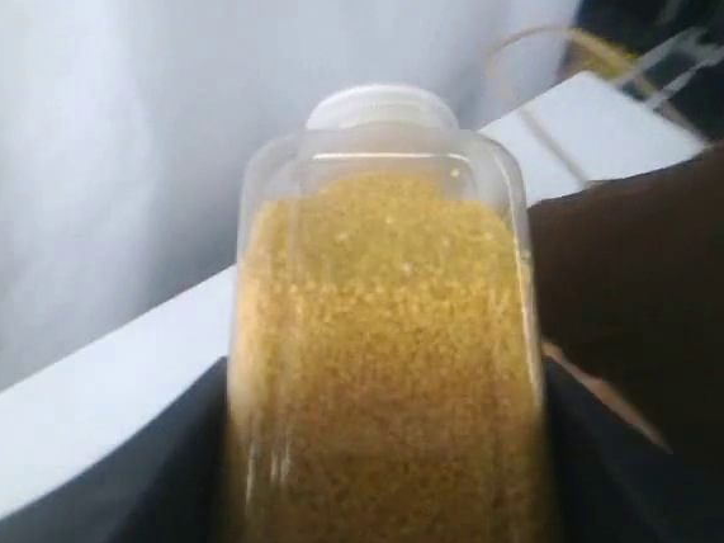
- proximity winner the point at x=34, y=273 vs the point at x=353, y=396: the point at x=353, y=396
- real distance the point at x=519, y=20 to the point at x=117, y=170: 492 millimeters
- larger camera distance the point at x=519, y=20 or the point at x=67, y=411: the point at x=519, y=20
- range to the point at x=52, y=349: 569 millimeters
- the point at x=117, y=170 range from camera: 487 millimeters
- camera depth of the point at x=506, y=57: 757 millimeters
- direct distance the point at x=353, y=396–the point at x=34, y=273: 499 millimeters
